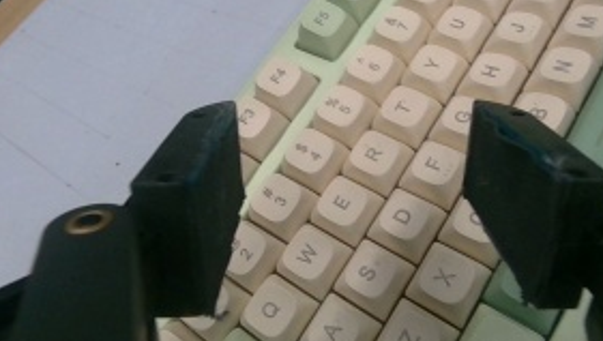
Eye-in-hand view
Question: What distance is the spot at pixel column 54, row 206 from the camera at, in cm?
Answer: ~23.4 centimetres

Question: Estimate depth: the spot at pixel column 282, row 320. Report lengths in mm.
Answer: ~133 millimetres

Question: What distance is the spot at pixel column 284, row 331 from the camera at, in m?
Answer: ~0.132 metres

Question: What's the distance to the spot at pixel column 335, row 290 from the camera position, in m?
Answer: ~0.136 metres

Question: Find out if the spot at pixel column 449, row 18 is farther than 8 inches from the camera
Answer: No

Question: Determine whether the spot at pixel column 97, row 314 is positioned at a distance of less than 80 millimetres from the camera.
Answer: Yes

